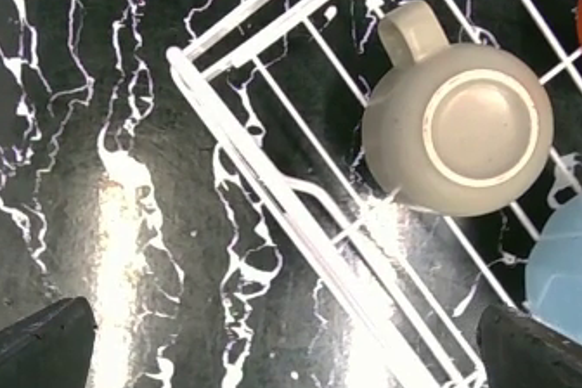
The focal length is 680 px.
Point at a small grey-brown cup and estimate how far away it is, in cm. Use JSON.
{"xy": [458, 120], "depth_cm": 22.7}
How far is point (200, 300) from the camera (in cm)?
32.8
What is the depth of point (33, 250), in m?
0.322
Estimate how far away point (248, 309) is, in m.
0.329
